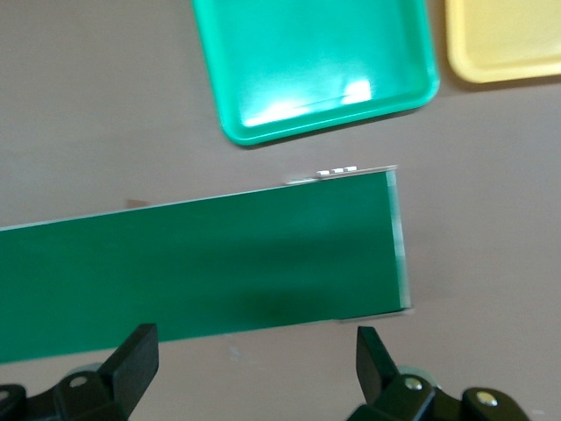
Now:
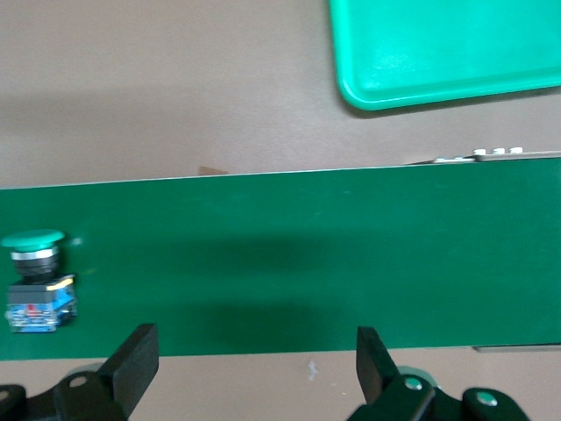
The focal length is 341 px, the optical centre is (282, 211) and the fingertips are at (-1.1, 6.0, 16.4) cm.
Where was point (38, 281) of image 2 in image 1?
out of view
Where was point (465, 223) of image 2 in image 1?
[317, 227]
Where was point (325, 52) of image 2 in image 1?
[212, 101]
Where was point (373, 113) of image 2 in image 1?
[254, 146]
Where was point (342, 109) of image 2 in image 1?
[231, 144]
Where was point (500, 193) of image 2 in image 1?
[340, 202]
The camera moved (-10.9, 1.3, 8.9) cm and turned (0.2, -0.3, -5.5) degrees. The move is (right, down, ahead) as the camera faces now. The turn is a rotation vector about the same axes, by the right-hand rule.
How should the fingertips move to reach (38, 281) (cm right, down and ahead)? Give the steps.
In image 1: out of view, so can't triangulate
Estimated depth ≈ 26.6 cm
Right of the camera ≈ -19.4 cm
Down from the camera ≈ 5.6 cm
From the fingertips = (right, down, depth) − fingertips = (-19.4, 5.6, 26.6) − (-1.1, 6.0, 16.4) = (-18.3, -0.4, 10.2) cm
If I closed now, would that point be between the fingertips? no
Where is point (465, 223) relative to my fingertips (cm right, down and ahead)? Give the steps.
In image 1: (317, 227)
Lens distortion: small
Corrected for the turn = (317, 227) rotated by (-0.2, 0.3, 5.5) degrees = (317, 232)
Shift in x = 317 − 465 = -148 px
Pixels from centre = 317 − 282 = 35 px
Depth = (focal length × move right − pixels from centre × move ahead) ÷ shift = (341 × (-10.9) − 35 × 8.9) ÷ (-148) = (-3716.9 − 311.5) ÷ (-148) = -4028.4 ÷ (-148) = 27.2 cm
Right of the camera = (x − centre x) × depth ÷ focal length = (465 − 282) × 27.2 ÷ 341 = 14.6 cm
Down from the camera = (y − centre y) × depth ÷ focal length = (223 − 211) × 27.2 ÷ 341 = 1.0 cm
From the fingertips = (right, down, depth) − fingertips = (14.6, 1.0, 27.2) − (-1.1, 6.0, 16.4) = (15.7, -5.0, 10.8) cm
If I closed now, would that point be between the fingertips? no
